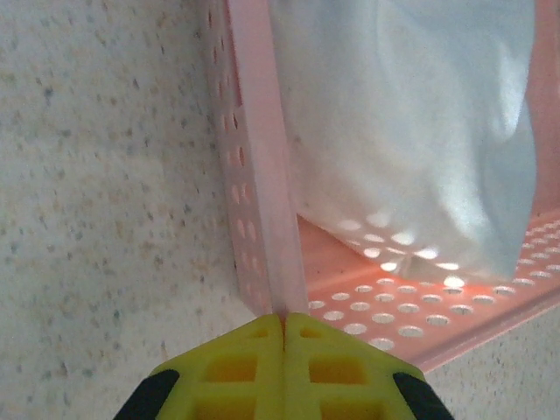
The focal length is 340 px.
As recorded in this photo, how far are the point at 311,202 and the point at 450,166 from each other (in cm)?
5.4

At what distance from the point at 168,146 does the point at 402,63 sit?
0.104 meters

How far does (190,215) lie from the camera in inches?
6.33

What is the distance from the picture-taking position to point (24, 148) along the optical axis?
5.22 inches

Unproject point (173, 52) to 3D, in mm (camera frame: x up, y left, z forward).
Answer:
(73, 49, 156)

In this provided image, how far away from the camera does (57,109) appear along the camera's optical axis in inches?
5.39

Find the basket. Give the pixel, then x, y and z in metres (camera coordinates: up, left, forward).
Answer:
(262, 175), at (0.009, 0.005, 0.091)

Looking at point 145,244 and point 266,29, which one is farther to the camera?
point 145,244

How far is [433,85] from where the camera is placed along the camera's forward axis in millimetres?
117

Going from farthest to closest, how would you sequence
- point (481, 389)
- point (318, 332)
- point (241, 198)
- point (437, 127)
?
1. point (481, 389)
2. point (241, 198)
3. point (437, 127)
4. point (318, 332)

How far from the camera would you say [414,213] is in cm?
13.0

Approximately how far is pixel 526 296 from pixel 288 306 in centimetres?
11.7

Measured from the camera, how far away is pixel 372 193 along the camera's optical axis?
0.126 metres

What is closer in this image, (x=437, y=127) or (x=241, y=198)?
(x=437, y=127)

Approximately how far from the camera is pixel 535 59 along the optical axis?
264mm

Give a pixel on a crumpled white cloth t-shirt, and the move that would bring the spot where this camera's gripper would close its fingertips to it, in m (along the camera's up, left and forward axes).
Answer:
[402,131], offset (0.061, -0.041, 0.025)

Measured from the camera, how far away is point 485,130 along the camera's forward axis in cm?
13.1

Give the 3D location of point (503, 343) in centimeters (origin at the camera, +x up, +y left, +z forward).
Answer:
(-10.6, -17.7, 26.7)

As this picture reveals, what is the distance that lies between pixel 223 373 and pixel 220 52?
4.89 inches
